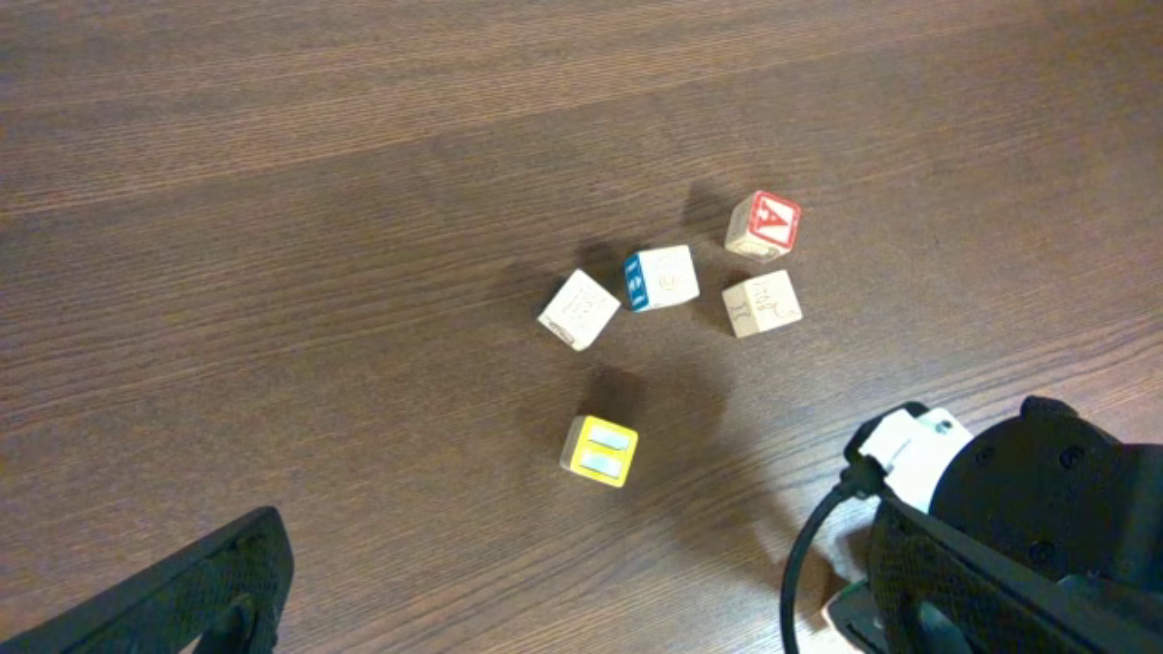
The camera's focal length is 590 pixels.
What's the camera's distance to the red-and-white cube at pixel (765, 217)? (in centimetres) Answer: About 35.1 centimetres.
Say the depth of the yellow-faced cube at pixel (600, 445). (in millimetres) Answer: It's roughly 307 millimetres from the lens.
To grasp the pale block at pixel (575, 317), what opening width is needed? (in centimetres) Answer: Close to 3.0 centimetres.
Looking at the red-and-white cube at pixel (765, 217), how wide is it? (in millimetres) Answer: The red-and-white cube at pixel (765, 217): about 39 millimetres.
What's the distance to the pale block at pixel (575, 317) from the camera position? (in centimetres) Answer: I'd estimate 31.5 centimetres.
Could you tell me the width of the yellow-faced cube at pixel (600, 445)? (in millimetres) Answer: Probably around 35 millimetres.
